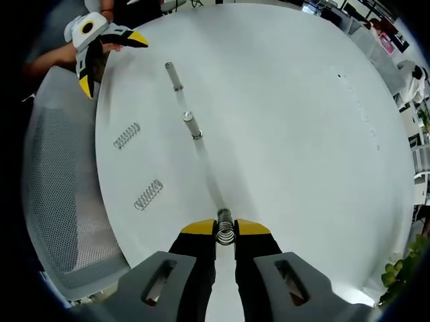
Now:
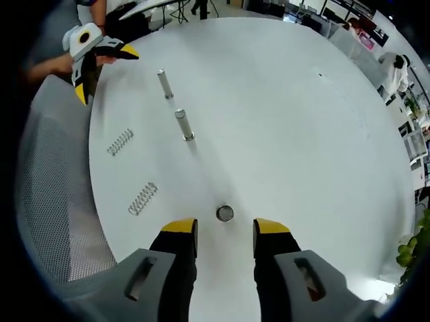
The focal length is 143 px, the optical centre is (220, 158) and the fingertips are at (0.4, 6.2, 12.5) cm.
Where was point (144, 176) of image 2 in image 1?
[150, 172]
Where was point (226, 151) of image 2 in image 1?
[233, 152]
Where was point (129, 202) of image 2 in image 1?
[135, 197]
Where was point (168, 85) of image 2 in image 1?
[177, 77]
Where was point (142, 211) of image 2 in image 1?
[148, 207]
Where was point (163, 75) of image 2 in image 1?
[172, 68]
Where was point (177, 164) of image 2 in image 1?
[183, 163]
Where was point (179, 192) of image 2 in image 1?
[184, 191]
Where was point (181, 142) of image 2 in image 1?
[188, 139]
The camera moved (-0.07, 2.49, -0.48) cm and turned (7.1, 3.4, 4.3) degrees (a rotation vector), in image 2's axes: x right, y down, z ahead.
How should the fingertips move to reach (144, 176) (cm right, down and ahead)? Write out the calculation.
In image 1: (150, 172)
Lens distortion: large, but it mostly cancels out here
Without the rotation = (150, 172) rotated by (-7.1, -3.4, -4.3) degrees = (139, 197)
Parallax in y = 197 − 176 = 21 px
Pixels from centre = 197 − 158 = 39 px
Depth = (focal length × move down − pixels from centre × move ahead) ÷ parallax = (143 × 2.49 − 39 × (-0.48)) ÷ 21 = (356.07 − (-18.72)) ÷ 21 = 374.79 ÷ 21 = 17.8 cm
Right of the camera ≈ -10.5 cm
Down from the camera ≈ 2.4 cm
From the fingertips = (right, down, depth) − fingertips = (-10.5, 2.4, 17.8) − (0.4, 6.2, 12.5) = (-10.9, -3.8, 5.3) cm
Would closing now pinch that exact spot? no
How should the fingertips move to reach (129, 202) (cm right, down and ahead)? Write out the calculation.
In image 1: (135, 197)
Lens distortion: large, but it mostly cancels out here
Without the rotation = (135, 197) rotated by (-7.1, -3.4, -4.3) degrees = (123, 226)
Parallax in y = 226 − 202 = 24 px
Pixels from centre = 226 − 158 = 68 px
Depth = (focal length × move down − pixels from centre × move ahead) ÷ parallax = (143 × 2.49 − 68 × (-0.48)) ÷ 24 = (356.07 − (-32.64)) ÷ 24 = 388.71 ÷ 24 = 16.2 cm
Right of the camera ≈ -12.7 cm
Down from the camera ≈ 6.1 cm
From the fingertips = (right, down, depth) − fingertips = (-12.7, 6.1, 16.2) − (0.4, 6.2, 12.5) = (-13.1, -0.1, 3.7) cm
Would closing now pinch that exact spot? no
